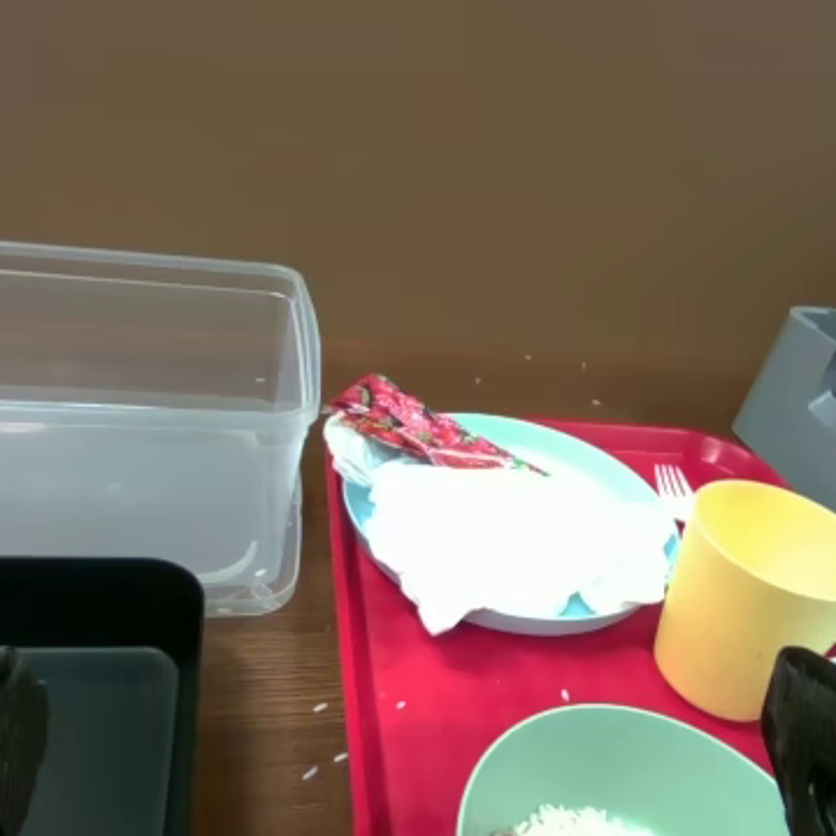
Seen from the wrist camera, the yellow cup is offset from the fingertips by 14.1 cm right.
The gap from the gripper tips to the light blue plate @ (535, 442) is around 39.6 cm.
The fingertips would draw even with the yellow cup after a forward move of 15.1 cm.
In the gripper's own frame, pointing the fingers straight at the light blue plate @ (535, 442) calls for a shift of 8.2 cm right and 15.3 cm down.
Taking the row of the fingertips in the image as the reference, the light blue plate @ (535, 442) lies above it.
